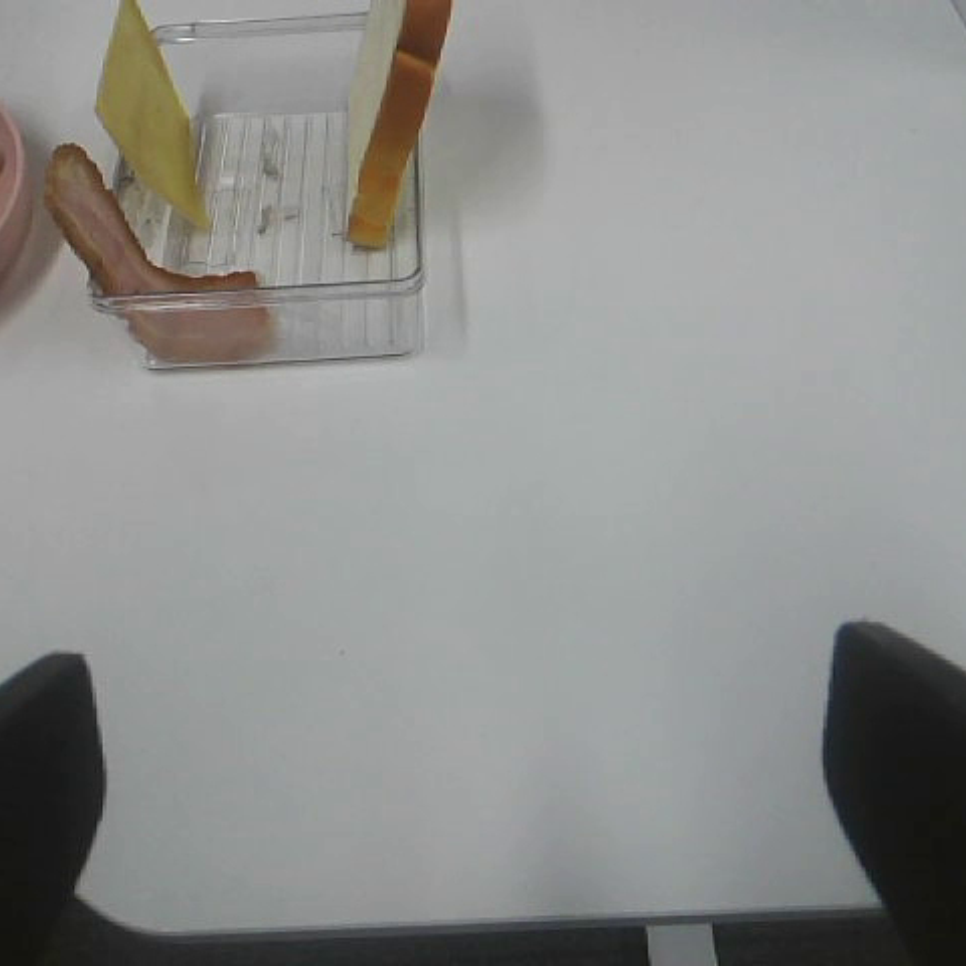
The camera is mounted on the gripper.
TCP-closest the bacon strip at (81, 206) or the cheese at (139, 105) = the bacon strip
